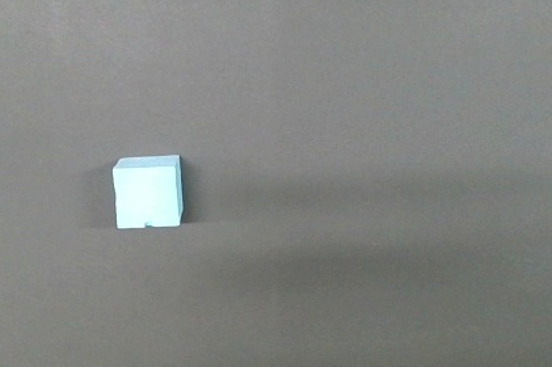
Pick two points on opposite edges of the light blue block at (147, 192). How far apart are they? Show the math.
Real size ≈ 6.1 cm
Endpoints: (115, 194), (181, 190)
Size in pixels = sqrt((181 - 115)^2 + (194 - 190)^2) = 66 px
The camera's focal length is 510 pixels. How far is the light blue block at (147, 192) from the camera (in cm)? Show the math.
Depth = focal length * real size / size in pixels = 510 * 6.1 / 66 = 47.1 cm
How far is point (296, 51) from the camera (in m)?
0.505
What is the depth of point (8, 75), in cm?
51.3
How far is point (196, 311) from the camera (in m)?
0.582
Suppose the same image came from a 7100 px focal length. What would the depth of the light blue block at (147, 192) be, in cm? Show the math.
Depth = focal length * real size / size in pixels = 7100 * 6.1 / 66 = 656.2 cm
